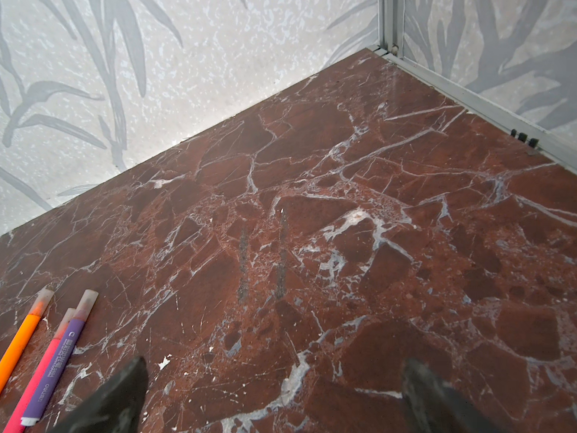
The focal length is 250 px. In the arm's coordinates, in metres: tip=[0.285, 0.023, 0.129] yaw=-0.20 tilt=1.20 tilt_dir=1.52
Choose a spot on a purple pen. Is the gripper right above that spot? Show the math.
Purple pen: at (53, 372)
Spot straight below the gripper: (329, 409)
Gap right in the image ≈ -0.293 m
Gap up in the image ≈ 0.042 m
Image right, in the arm's axes = (cos(yaw), sin(yaw)) = (cos(-0.20), sin(-0.20)) = (0.980, -0.199)
Image up, in the arm's axes = (-sin(yaw), cos(yaw)) = (0.199, 0.980)
Move = gap right × image right + gap up × image up = -0.293 × (0.980, -0.199) + 0.042 × (0.199, 0.980) = (-0.279, 0.099) m
Target = tip + move = (0.285, 0.023) + (-0.279, 0.099) = (0.006, 0.122) m
Distance to move = √((-0.279)² + 0.099²) = 0.296 m
Lined up (within 0.02 m)? 0.296 ≥ 0.02, so no
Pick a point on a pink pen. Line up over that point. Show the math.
Pink pen: at (13, 430)
Spot straight below the gripper: (329, 409)
Gap right in the image ≈ -0.313 m
Gap up in the image ≈ -0.005 m
Image right, in the arm's axes = (cos(yaw), sin(yaw)) = (cos(-0.20), sin(-0.20)) = (0.980, -0.199)
Image up, in the arm's axes = (-sin(yaw), cos(yaw)) = (0.199, 0.980)
Move = gap right × image right + gap up × image up = -0.313 × (0.980, -0.199) + (-0.005) × (0.199, 0.980) = (-0.308, 0.057) m
Target = tip + move = (0.285, 0.023) + (-0.308, 0.057) = (-0.023, 0.080) m
Distance to move = √((-0.308)² + 0.057²) = 0.313 m
Lined up before moving (within 0.02 m)? 0.313 ≥ 0.02, so no
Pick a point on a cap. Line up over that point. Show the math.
Cap: at (46, 293)
Spot straight below the gripper: (329, 409)
Gap right in the image ≈ -0.384 m
Gap up in the image ≈ 0.145 m
Image right, in the arm's axes = (cos(yaw), sin(yaw)) = (cos(-0.20), sin(-0.20)) = (0.980, -0.199)
Image up, in the arm's axes = (-sin(yaw), cos(yaw)) = (0.199, 0.980)
Move = gap right × image right + gap up × image up = -0.384 × (0.980, -0.199) + 0.145 × (0.199, 0.980) = (-0.347, 0.219) m
Target = tip + move = (0.285, 0.023) + (-0.347, 0.219) = (-0.062, 0.242) m
Distance to move = √((-0.347)² + 0.219²) = 0.410 m
Lined up before moving (within 0.02 m)? 0.410 ≥ 0.02, so no
